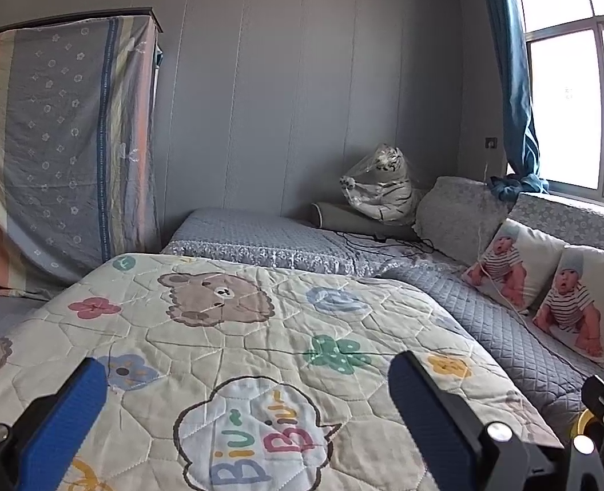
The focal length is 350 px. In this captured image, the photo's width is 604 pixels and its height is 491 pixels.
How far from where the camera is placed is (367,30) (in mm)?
2234

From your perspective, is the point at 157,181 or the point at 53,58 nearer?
the point at 53,58

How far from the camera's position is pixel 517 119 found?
5.574ft

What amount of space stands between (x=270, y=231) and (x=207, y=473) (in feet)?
5.36

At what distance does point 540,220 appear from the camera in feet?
4.62

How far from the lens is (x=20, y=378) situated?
0.882 feet

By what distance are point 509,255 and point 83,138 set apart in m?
2.14

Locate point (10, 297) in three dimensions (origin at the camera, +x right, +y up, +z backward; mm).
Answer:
(-1643, -284, -1475)

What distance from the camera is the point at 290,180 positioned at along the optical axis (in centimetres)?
238.6

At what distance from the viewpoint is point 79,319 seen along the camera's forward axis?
16.64 inches

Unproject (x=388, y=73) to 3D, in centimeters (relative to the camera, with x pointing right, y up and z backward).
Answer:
(68.1, 126.7, -234.6)

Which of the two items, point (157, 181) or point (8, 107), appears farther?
point (157, 181)

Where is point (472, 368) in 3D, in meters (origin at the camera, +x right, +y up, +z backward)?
(0.252, -0.172, -0.446)

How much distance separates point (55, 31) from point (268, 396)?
216.1cm

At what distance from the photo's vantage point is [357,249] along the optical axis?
1.78m

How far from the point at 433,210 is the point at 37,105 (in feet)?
8.21

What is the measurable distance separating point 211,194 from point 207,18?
126.7 cm

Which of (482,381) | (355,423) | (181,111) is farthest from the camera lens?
(181,111)

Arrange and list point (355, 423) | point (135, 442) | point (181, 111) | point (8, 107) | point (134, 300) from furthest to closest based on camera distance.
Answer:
point (181, 111)
point (8, 107)
point (134, 300)
point (355, 423)
point (135, 442)

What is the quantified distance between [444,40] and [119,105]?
247.8 centimetres

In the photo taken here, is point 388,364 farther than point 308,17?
No

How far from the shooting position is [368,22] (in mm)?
2218

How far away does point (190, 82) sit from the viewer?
207.7 cm
